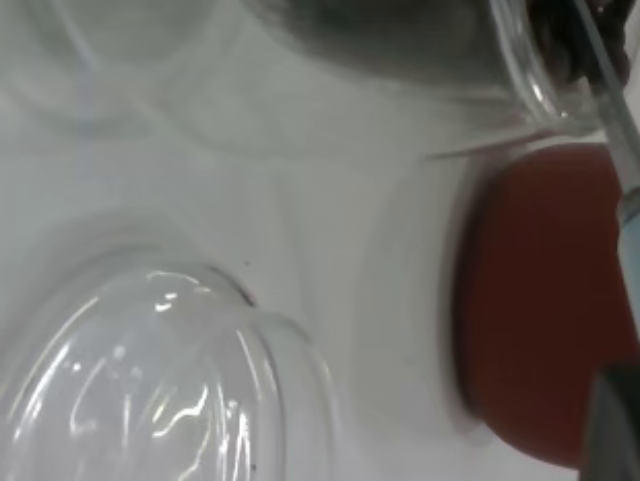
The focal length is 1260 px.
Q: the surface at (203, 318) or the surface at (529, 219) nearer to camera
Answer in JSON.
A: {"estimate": "surface at (203, 318)"}
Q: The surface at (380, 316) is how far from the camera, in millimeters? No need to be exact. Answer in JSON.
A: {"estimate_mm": 312}
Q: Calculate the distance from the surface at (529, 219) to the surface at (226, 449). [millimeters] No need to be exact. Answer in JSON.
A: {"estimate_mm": 128}
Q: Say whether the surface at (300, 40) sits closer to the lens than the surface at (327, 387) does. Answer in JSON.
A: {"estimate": true}
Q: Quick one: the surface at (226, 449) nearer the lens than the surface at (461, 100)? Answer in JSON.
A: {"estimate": false}
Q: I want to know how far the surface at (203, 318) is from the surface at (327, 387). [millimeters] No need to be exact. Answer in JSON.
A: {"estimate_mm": 58}
